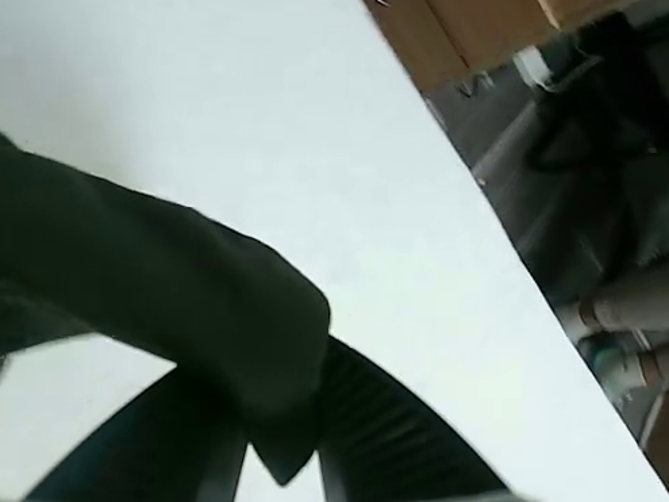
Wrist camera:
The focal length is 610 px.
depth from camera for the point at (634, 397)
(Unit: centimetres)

The camera is 174 centimetres from the point at (634, 397).

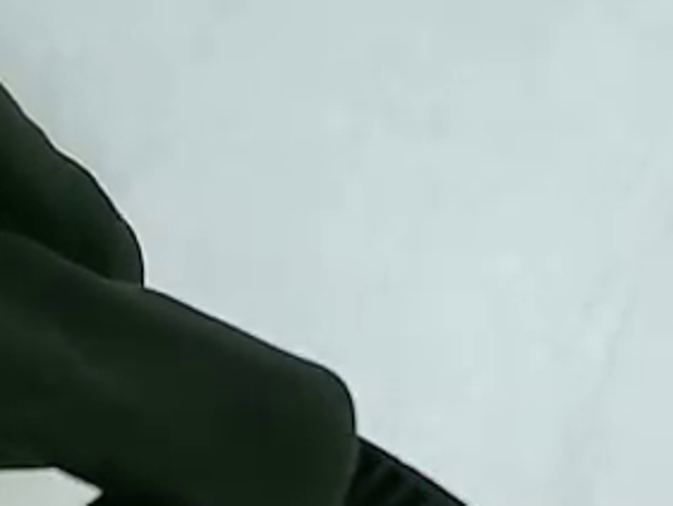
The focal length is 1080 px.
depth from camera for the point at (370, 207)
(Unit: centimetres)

The camera is 20 centimetres from the point at (370, 207).

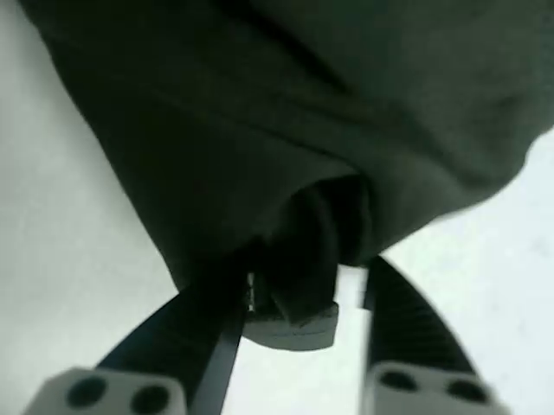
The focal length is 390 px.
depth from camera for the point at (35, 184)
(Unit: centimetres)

The camera is 11 centimetres from the point at (35, 184).

